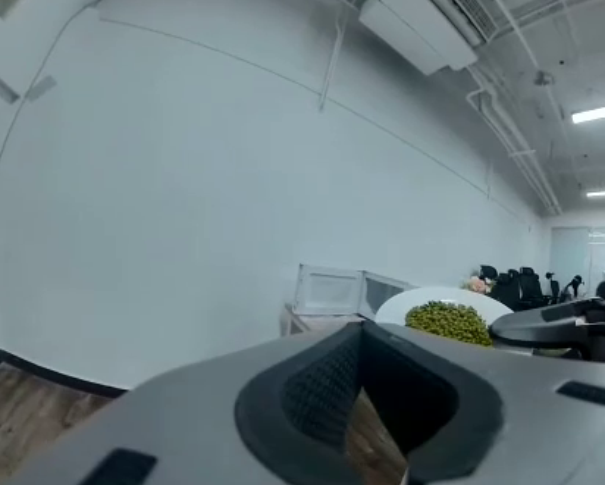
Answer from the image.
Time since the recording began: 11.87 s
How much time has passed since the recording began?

11.87 s

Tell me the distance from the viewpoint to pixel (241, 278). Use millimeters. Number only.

1280

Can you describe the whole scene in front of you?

I see a large indoor room with a tall, pale wall, exposed ceiling pipes and a wood-look floor. My gripper fills the lower part of the view, and beyond it is a white plate holding a heap of small green pieces. Dark chairs stand further back on the right.

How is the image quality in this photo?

The image is somewhat soft and low in detail, with wide-angle distortion bending straight lines.

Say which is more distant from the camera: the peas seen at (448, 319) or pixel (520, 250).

pixel (520, 250)

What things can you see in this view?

I can see a gripper, a white plate with small green pieces, a white framed object, dark chairs, a pale wall, ceiling pipes and lights.

